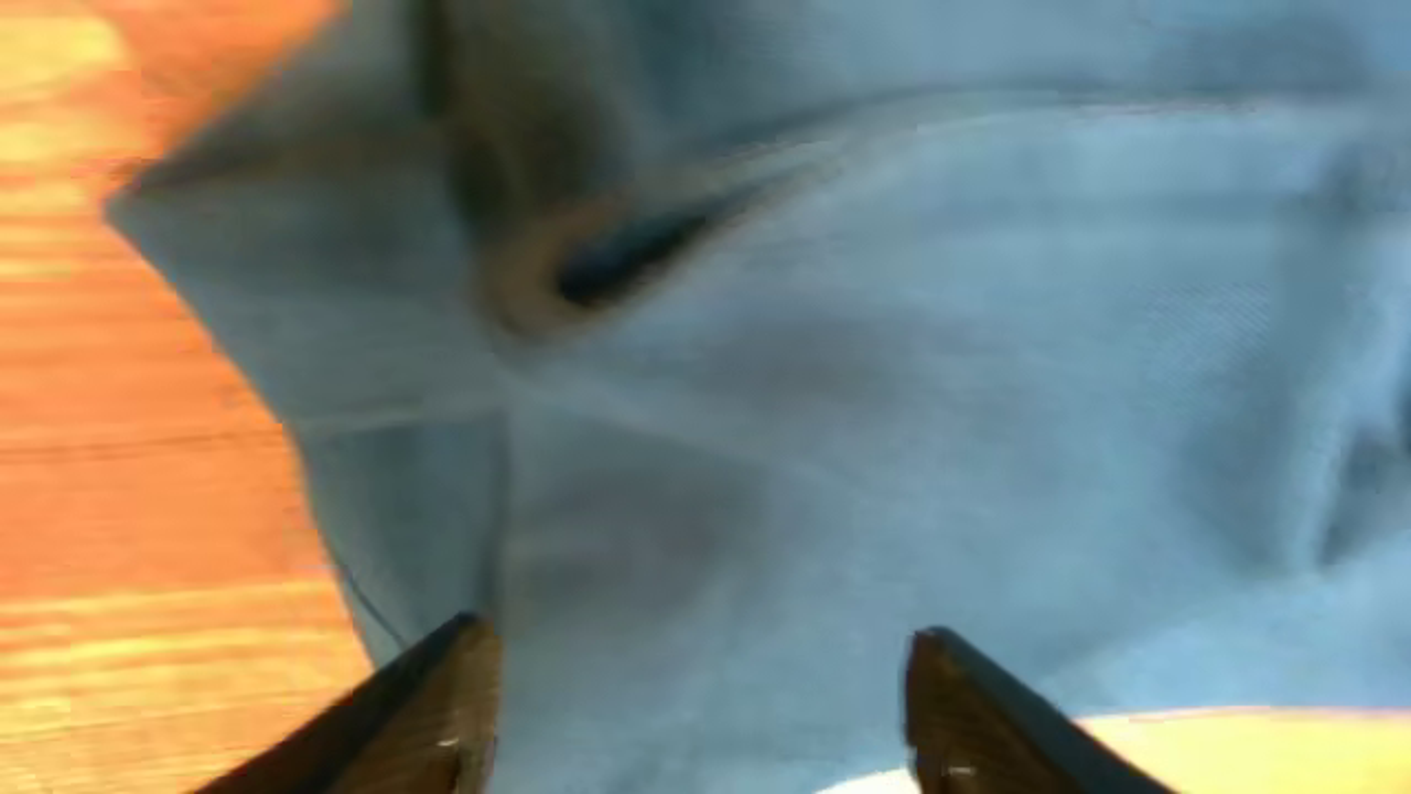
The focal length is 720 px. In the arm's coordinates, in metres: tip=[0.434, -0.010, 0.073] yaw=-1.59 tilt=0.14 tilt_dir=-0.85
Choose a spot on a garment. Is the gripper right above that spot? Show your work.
Garment: pixel (977, 384)
Where the gripper would land: (668, 424)
Offset right in the image: about 0.075 m
Offset up in the image: about 0.008 m
Image right, in the arm's axes = (cos(yaw), sin(yaw)) = (cos(-1.59), sin(-1.59)) = (-0.019, -1.000)
Image up, in the arm's axes = (-sin(yaw), cos(yaw)) = (1.000, -0.019)
Move = offset right * image right + offset up * image up = 0.075 * (-0.019, -1.000) + 0.008 * (1.000, -0.019) = (0.007, -0.075) m
Target = tip + move = (0.434, -0.010) + (0.007, -0.075) = (0.441, -0.085) m
Length of the move = sqrt(0.007^2 + (-0.075)^2) = 0.075 m
Lined up (within 0.02 m)? 0.075 >= 0.02, so no
